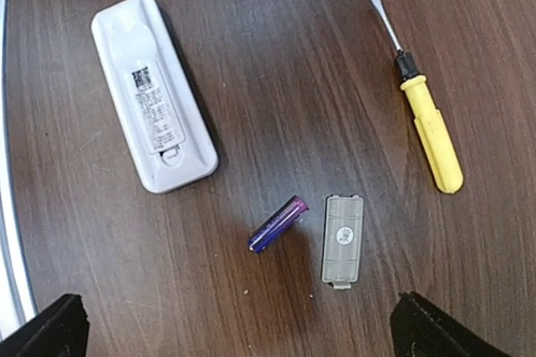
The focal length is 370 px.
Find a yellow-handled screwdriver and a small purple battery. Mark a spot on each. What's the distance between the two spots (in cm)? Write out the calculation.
Yellow-handled screwdriver: at (431, 128), depth ~ 21.7 cm
Small purple battery: at (295, 209), depth ~ 21.7 cm
Difference across the image ~ 10.5 cm
Depth difference = 21.7 - 21.7 = 0.0 cm
Total distance = sqrt(difference across the image**2 + depth difference**2) = sqrt(10.5**2 + 0.0**2) = 10.5 cm
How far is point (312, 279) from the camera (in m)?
0.217
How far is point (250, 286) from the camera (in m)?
0.218
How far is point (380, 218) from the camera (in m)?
0.222
